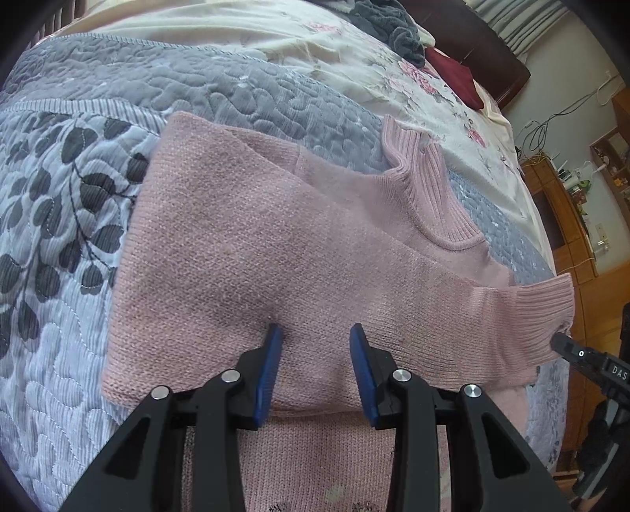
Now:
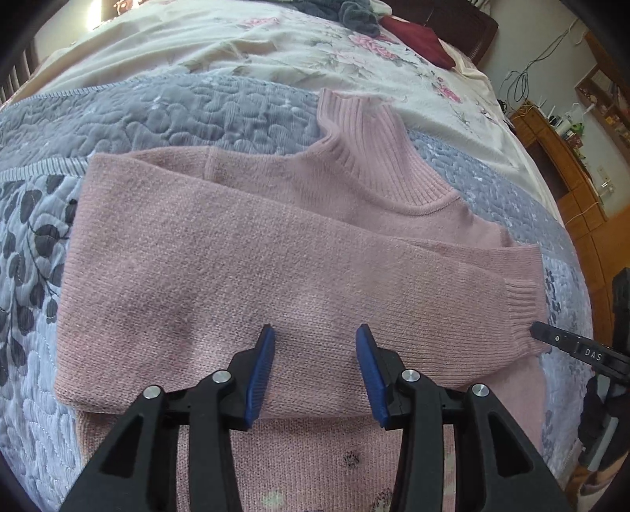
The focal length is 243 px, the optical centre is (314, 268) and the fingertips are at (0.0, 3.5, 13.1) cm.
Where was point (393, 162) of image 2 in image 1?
[437, 199]
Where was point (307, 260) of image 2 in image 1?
[378, 273]
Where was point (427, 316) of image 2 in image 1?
[452, 330]
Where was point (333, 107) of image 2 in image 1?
[394, 135]
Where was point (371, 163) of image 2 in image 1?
[422, 196]
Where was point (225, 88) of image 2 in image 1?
[307, 89]
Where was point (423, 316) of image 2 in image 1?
[449, 329]
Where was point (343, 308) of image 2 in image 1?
[402, 316]
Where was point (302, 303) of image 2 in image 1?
[375, 309]
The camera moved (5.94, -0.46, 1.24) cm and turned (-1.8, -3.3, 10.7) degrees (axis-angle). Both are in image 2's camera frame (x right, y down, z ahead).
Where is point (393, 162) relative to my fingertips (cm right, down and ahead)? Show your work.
Match in image 1: (437, 199)
Lens distortion: too large to triangulate
Depth ≈ 23.9 cm
Right of the camera ≈ 8.7 cm
Down from the camera ≈ -11.6 cm
From the fingertips = (right, down, depth) - fingertips = (8.7, -11.6, 23.9) - (0.0, 3.5, 13.1) = (8.7, -15.1, 10.8) cm
Between the fingers? no
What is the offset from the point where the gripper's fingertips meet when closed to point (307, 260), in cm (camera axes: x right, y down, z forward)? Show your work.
Match in image 1: (378, 273)
Lens distortion: small
With the camera's turn undone = (378, 273) rotated by (1.8, 3.3, -10.7) degrees = (392, 252)
Parallax in x = 392 - 307 = 85 px
Pixels from centre = 392 - 314 = 78 px
Depth = (focal length * move right - pixels from centre * move ahead) / parallax = (243 * 5.94 - 78 * 1.24) / 85 = (1443.42 - 96.72) / 85 = 1346.7 / 85 = 15.8 cm
Right of the camera = (x - centre x) * depth / focal length = (307 - 314) * 15.8 / 243 = -0.5 cm
Down from the camera = (y - centre y) * depth / focal length = (260 - 268) * 15.8 / 243 = -0.5 cm
From the fingertips = (right, down, depth) - fingertips = (-0.5, -0.5, 15.8) - (0.0, 3.5, 13.1) = (-0.5, -4.0, 2.7) cm
Between the fingers? no
